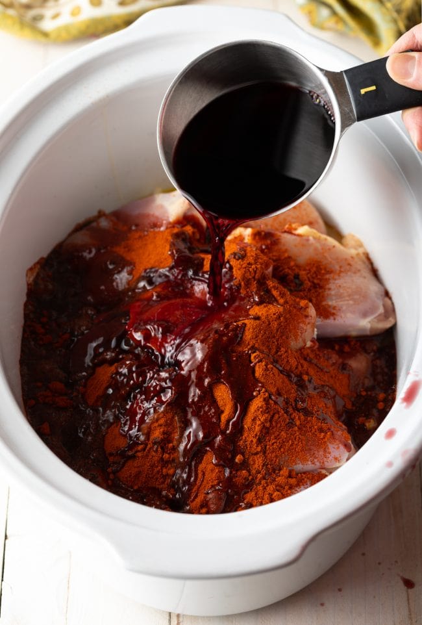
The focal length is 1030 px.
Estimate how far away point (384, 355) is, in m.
0.539
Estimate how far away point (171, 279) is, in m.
0.528
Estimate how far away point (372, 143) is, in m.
0.524
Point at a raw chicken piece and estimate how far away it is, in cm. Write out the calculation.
Pixel: (338, 281)
Opposite edges: (237, 228), (389, 327)
Apparent size = sqrt((389 - 237)^2 + (327 - 228)^2) = 181 px
Real size: about 9.5 cm
Distance from the camera = focal length * real size / apparent size = 1030 * 9.5 / 181 = 54.1 cm
